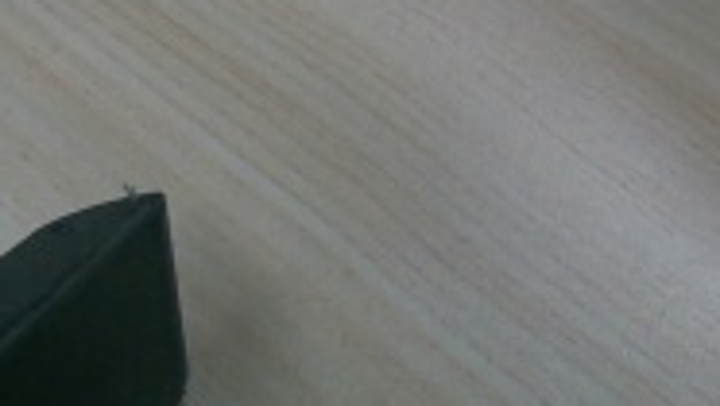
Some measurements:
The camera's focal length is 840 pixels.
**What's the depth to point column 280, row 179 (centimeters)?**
11.7 cm

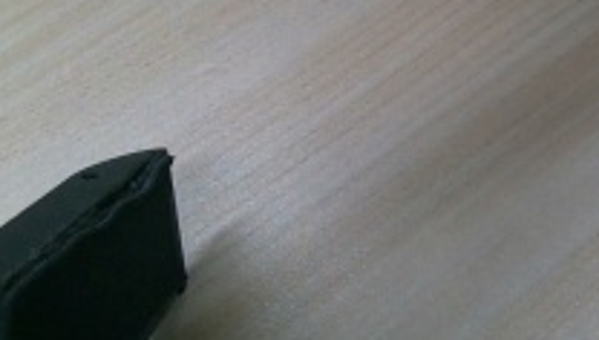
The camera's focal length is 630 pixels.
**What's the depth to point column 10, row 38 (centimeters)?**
13.0 cm

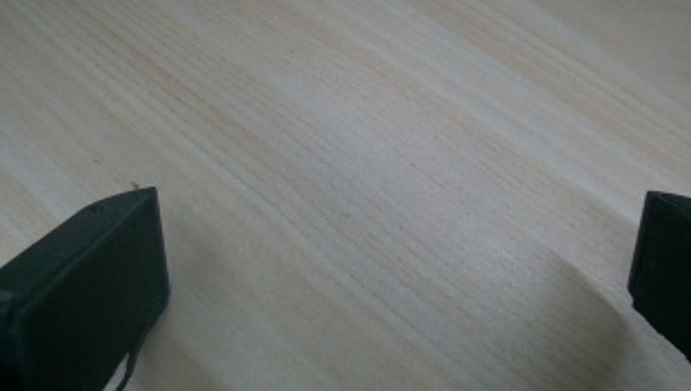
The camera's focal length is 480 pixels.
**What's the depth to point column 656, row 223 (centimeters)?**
8.3 cm

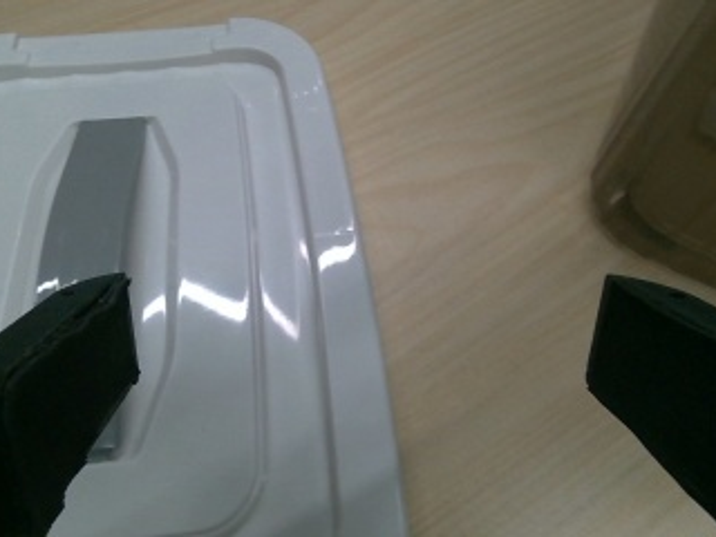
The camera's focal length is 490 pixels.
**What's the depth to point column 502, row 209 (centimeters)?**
18.9 cm

